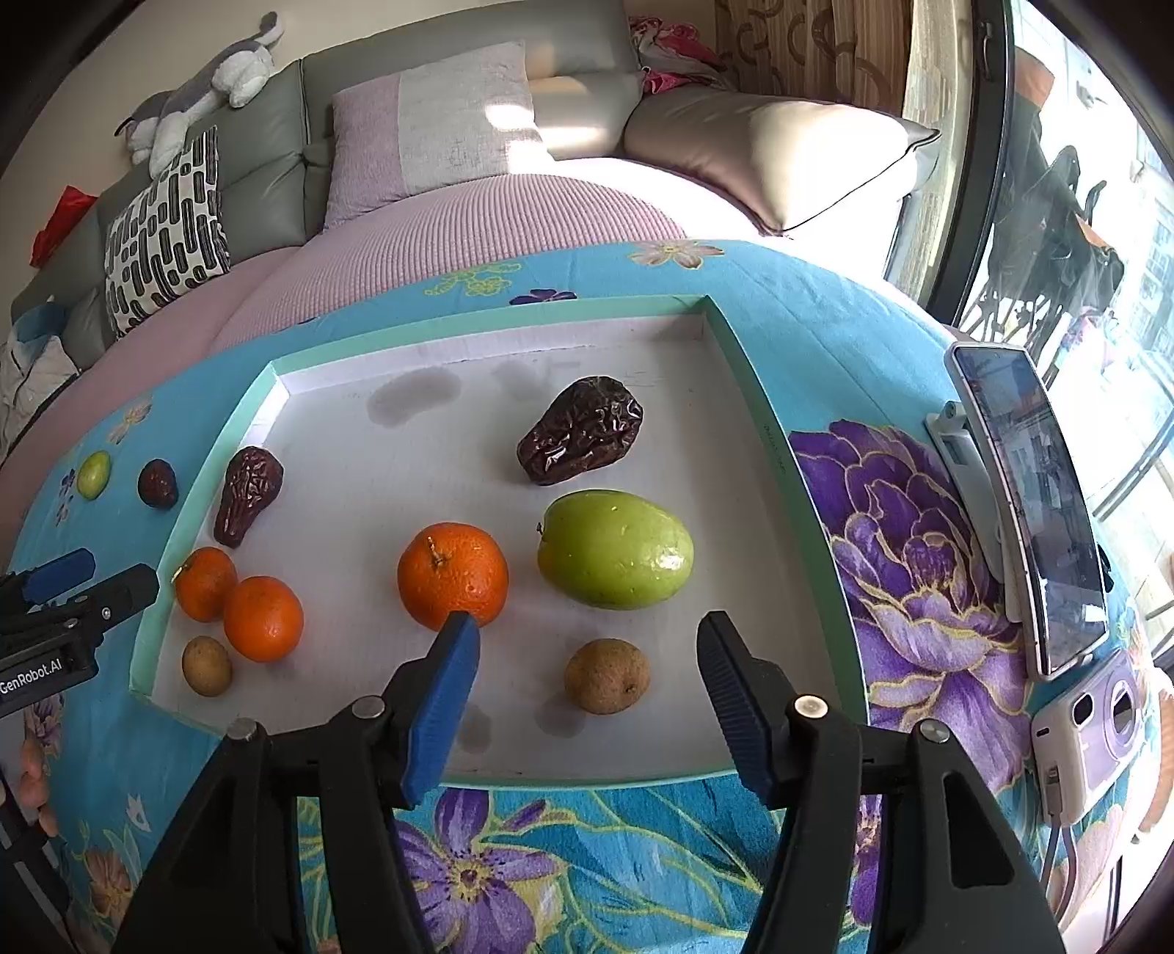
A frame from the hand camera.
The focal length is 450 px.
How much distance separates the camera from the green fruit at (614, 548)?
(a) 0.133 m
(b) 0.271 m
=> a
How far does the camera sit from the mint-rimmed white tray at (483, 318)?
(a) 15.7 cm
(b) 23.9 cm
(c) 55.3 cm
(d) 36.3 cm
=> b
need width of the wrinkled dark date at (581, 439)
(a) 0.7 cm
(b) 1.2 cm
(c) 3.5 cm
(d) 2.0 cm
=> c
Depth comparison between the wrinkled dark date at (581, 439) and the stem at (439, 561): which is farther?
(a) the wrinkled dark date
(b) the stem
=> a
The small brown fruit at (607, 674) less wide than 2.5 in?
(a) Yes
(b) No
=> a
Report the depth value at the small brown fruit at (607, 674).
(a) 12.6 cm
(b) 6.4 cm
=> a
